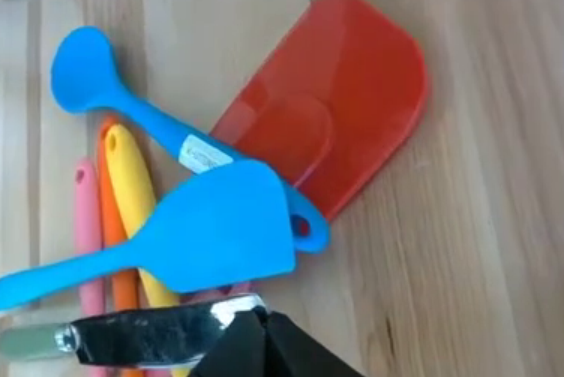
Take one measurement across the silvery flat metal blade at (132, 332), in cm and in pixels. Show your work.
Real span ≈ 1.7 cm
Edges: (130, 311), (137, 366)
Span in pixels = sqrt((137 - 130)^2 + (366 - 311)^2) = 55 px
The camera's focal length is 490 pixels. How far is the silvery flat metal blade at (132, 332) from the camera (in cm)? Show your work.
Depth = focal length * real span / span in pixels = 490 * 1.7 / 55 = 15.1 cm
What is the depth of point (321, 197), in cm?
16.2
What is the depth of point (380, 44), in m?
0.156
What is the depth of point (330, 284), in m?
0.162
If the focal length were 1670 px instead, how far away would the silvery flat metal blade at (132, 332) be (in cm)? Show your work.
Depth = focal length * real span / span in pixels = 1670 * 1.7 / 55 = 51.6 cm
